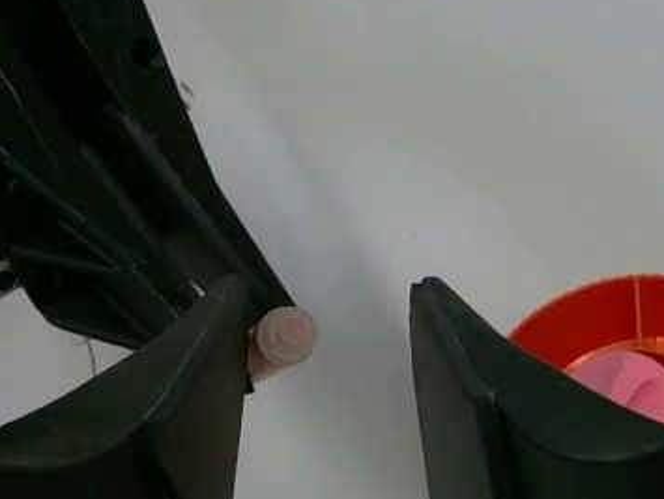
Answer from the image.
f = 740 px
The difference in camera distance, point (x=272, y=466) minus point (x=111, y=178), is 30 centimeters.
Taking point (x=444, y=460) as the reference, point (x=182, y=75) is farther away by 61 centimeters.
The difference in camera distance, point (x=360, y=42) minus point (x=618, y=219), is 18 centimeters.
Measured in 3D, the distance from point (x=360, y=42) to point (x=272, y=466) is 36 centimeters.
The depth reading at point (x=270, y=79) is 65 centimeters.
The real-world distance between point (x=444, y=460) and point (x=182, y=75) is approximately 66 centimeters.
